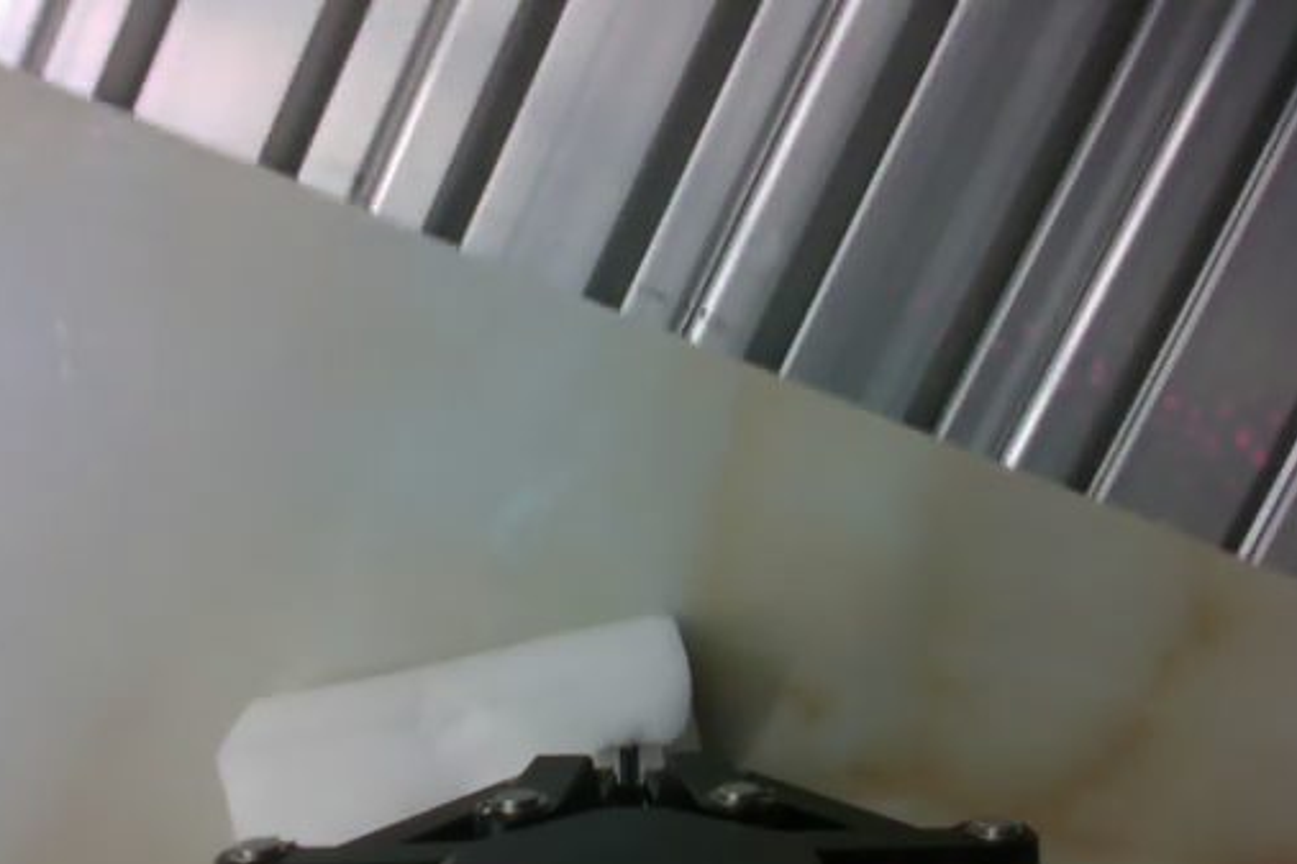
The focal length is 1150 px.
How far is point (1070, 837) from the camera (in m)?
0.278
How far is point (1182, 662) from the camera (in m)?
0.274
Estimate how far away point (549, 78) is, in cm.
26.4
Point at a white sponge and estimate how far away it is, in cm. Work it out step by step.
Position in the image: (352, 755)
Opposite edges: (223, 788), (691, 687)
Size in the image = sqrt((691 - 223)^2 + (788 - 687)^2) = 479 px
Physical size: about 9.9 cm
Distance = focal length * physical size / size in the image = 1150 * 9.9 / 479 = 23.8 cm
